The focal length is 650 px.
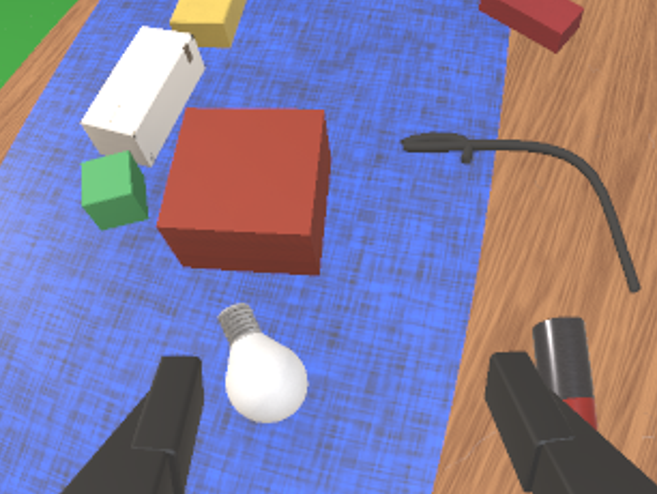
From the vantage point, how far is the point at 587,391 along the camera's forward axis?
8.75 inches

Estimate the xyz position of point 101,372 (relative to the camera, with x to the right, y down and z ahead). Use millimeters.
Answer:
(-95, 55, 261)

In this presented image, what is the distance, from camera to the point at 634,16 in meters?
0.324

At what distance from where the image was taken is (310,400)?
25.0 centimetres

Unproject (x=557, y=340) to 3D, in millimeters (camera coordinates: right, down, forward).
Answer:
(85, 36, 231)

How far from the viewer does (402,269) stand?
0.271 m

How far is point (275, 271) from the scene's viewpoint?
0.273m

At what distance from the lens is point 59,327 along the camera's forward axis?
0.271 meters

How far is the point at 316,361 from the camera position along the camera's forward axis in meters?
0.257

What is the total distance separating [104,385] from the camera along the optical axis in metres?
0.258
